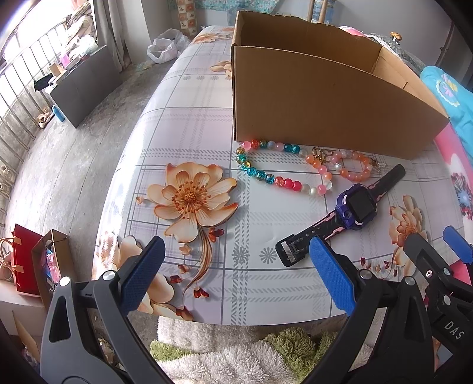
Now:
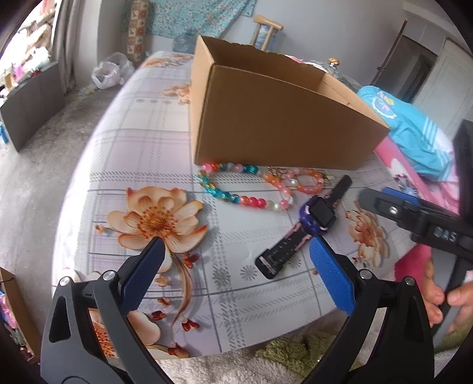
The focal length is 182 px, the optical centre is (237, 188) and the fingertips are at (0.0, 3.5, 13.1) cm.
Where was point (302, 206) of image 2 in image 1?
[341, 194]
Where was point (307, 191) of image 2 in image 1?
[351, 178]
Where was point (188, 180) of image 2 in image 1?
[227, 157]
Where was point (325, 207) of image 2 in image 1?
[365, 199]
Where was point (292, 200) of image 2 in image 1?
[331, 186]
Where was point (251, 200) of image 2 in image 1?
[286, 181]
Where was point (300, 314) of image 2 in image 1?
[308, 308]
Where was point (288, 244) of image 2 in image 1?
[316, 233]
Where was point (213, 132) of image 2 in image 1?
[247, 111]
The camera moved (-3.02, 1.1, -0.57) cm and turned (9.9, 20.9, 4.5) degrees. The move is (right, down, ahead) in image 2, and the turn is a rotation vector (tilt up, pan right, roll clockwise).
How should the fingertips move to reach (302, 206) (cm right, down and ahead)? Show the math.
In image 1: (341, 194)
Lens distortion: too large to triangulate
Depth by eye: about 19.2 cm
Right of the camera: about 7.2 cm
Down from the camera: about 2.1 cm
Offset = (right, down, depth) - fingertips = (7.2, 2.1, 19.2) - (0.0, 3.5, 13.1) = (7.2, -1.4, 6.1) cm
Between the fingers? no
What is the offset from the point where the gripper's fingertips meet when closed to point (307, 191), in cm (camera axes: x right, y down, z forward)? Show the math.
In image 1: (351, 178)
Lens distortion: too large to triangulate
Depth by eye: about 21.7 cm
Right of the camera: about 8.8 cm
Down from the camera: about 0.5 cm
Offset = (right, down, depth) - fingertips = (8.8, 0.5, 21.7) - (0.0, 3.5, 13.1) = (8.8, -3.0, 8.6) cm
Between the fingers? no
